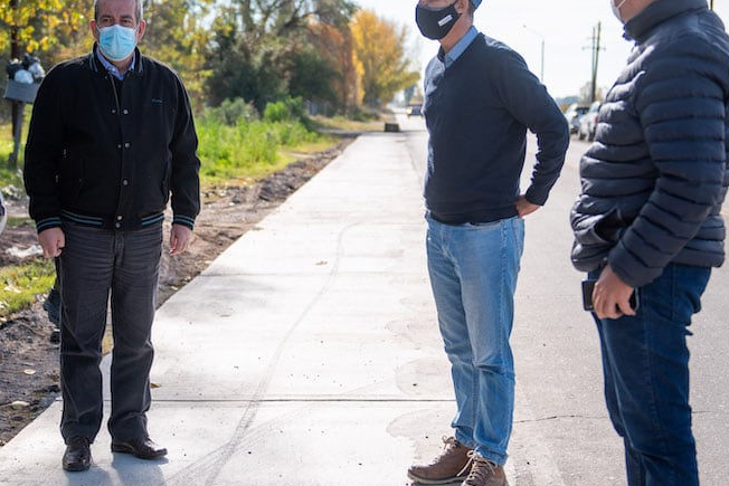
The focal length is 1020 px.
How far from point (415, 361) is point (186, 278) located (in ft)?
12.4

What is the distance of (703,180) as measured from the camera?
9.88 ft

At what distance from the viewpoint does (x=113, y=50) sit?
448 centimetres

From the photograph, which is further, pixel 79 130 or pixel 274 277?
pixel 274 277

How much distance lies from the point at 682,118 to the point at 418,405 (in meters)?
2.98

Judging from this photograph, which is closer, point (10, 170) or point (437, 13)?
point (437, 13)

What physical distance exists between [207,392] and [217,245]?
20.9ft

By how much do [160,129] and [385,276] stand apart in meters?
5.17

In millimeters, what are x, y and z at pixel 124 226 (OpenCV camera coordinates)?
(-1103, -76, 4597)

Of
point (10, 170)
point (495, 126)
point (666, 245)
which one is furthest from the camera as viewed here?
point (10, 170)

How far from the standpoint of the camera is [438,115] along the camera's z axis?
14.4 feet

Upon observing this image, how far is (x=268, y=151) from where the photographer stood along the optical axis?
2719cm

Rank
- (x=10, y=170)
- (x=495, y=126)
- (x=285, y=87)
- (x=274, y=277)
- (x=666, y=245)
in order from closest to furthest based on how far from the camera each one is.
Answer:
(x=666, y=245) < (x=495, y=126) < (x=274, y=277) < (x=10, y=170) < (x=285, y=87)

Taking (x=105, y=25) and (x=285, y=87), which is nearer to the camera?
(x=105, y=25)

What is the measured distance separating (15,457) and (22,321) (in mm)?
3032

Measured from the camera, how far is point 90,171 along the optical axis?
450 centimetres

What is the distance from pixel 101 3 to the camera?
4519mm

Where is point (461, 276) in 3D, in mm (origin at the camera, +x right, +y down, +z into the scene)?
(407, 142, 4381)

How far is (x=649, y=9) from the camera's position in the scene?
3.20 m

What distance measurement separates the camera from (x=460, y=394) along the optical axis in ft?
15.0

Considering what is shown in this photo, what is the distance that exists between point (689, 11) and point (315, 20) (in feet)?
197

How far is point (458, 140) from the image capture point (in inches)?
170

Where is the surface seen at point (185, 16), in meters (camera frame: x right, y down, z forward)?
(-6.25, -7.92, 34.86)
